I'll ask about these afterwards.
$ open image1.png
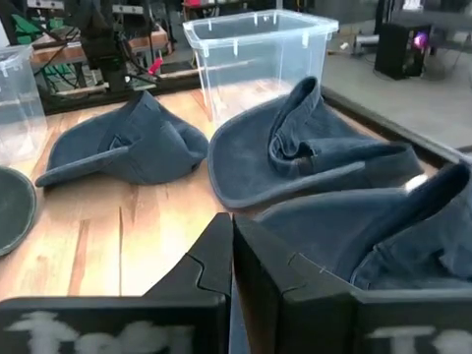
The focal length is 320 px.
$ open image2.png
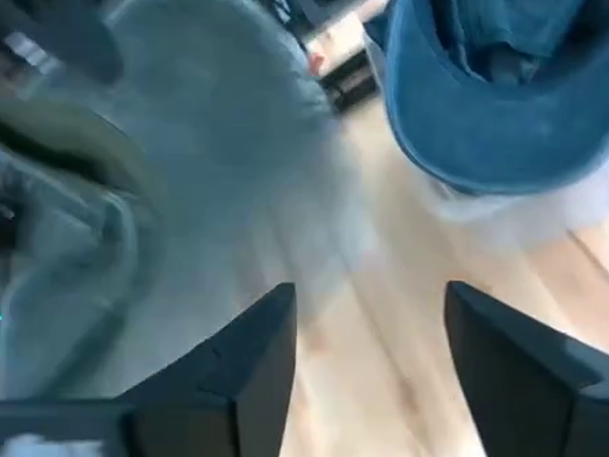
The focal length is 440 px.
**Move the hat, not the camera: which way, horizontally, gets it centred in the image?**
left

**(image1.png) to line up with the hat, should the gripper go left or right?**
left

